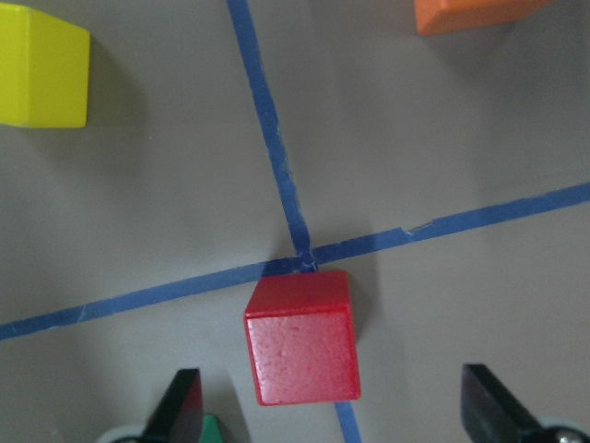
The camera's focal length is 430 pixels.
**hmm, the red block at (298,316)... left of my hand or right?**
Looks like left.

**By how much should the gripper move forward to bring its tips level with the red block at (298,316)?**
About 1.4 in, forward only.

